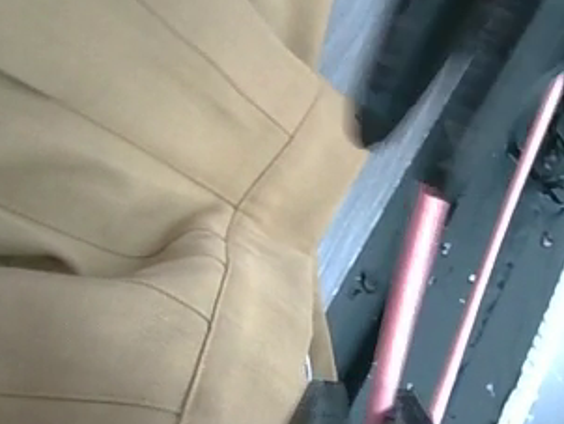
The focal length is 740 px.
Of the two, pixel <53, 120> and pixel <402, 174>, the one nearest the camera is pixel <53, 120>.
The vector from pixel <243, 241> to pixel <432, 367> has a length of 0.176 metres.
Of pixel <480, 230> and pixel <211, 232>, nearest the camera position is pixel <211, 232>.
